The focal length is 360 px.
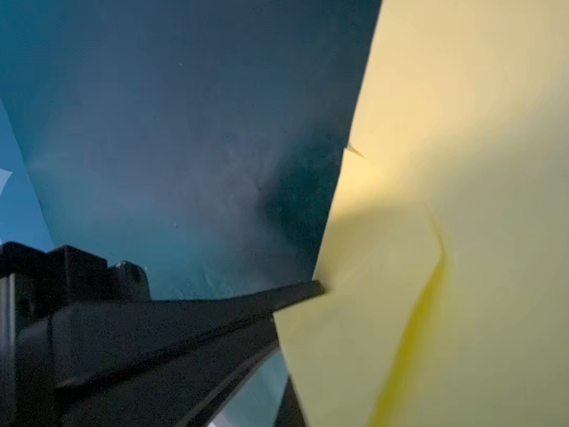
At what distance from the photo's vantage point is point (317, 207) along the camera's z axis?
12.5 centimetres

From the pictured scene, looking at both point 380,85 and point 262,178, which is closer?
point 380,85

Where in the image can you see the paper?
[568,192]

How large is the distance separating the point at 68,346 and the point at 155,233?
15.8 cm

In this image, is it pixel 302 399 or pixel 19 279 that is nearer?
pixel 302 399

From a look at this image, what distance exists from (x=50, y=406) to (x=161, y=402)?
0.025 meters

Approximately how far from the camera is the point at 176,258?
0.242 meters

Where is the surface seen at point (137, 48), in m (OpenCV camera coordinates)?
(-0.073, -0.078, 0.174)

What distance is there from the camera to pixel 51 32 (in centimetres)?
27.0

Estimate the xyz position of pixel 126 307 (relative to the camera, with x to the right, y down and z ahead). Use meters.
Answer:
(-0.044, 0.024, 0.109)

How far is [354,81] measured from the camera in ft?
0.304

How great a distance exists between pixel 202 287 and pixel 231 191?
0.284ft

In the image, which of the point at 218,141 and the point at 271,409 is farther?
the point at 271,409

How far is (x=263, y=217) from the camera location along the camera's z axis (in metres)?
0.151

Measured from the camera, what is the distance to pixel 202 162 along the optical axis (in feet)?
0.559

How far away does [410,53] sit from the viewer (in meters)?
0.076

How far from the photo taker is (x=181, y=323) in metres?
0.110

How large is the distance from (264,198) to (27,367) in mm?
83
